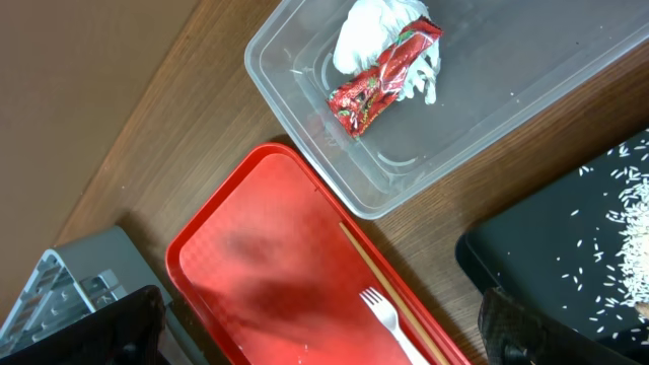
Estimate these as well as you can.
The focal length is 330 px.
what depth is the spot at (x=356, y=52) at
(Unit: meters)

Approx. 0.31m

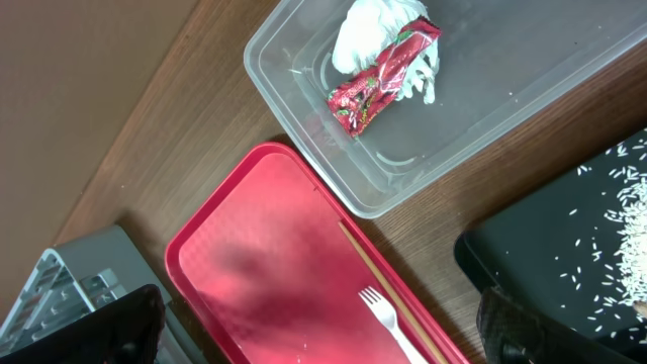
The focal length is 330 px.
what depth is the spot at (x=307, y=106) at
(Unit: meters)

Approx. 0.33m

